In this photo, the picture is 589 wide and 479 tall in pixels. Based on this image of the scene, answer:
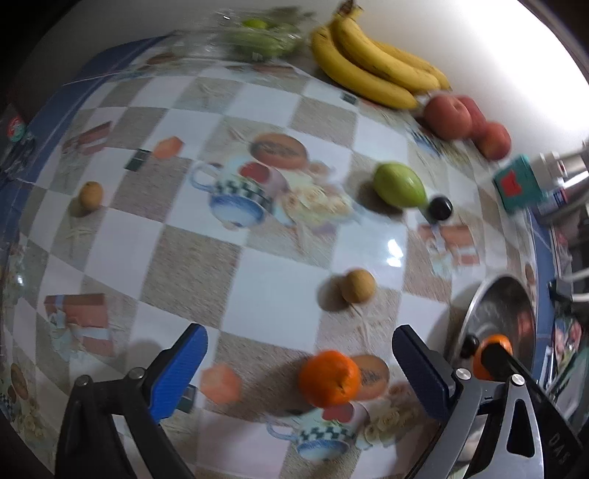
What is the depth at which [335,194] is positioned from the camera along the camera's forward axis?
18.7 cm

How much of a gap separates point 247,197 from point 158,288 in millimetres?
97

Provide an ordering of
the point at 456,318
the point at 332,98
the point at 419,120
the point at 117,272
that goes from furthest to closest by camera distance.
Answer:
the point at 419,120
the point at 332,98
the point at 456,318
the point at 117,272

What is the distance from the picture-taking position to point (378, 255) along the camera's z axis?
0.182 m

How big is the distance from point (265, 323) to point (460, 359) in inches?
8.07

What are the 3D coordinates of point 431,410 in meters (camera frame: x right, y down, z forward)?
(0.052, 0.059, 0.063)

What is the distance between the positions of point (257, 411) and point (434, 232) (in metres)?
0.229

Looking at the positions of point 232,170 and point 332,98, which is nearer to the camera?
point 232,170

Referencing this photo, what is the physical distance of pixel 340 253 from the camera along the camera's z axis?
17.6cm

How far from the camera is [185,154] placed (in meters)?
0.168

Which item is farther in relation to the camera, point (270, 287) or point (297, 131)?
point (297, 131)

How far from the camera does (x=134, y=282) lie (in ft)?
0.453

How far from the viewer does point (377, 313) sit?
6.70 inches

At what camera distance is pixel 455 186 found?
228mm

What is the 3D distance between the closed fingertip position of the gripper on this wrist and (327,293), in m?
0.043

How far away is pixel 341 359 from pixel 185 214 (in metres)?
0.153

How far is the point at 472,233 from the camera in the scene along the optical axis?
0.216 metres

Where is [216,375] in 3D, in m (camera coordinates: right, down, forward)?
(-0.057, 0.081, 0.136)

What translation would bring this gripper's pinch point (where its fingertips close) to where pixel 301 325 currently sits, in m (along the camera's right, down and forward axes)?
(0.002, 0.012, 0.026)

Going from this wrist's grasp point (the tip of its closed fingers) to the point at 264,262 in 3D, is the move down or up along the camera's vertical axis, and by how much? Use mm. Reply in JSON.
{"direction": "up", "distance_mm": 33}

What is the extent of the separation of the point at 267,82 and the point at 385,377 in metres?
0.330

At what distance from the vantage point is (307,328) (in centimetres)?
15.7

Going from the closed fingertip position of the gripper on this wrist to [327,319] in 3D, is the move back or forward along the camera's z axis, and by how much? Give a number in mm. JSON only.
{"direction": "forward", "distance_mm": 31}

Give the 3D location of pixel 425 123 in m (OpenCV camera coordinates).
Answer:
(0.187, -0.201, 0.251)

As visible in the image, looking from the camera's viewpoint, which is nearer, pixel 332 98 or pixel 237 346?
pixel 237 346

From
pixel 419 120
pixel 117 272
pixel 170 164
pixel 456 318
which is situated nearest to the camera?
pixel 117 272

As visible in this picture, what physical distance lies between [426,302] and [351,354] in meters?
0.087
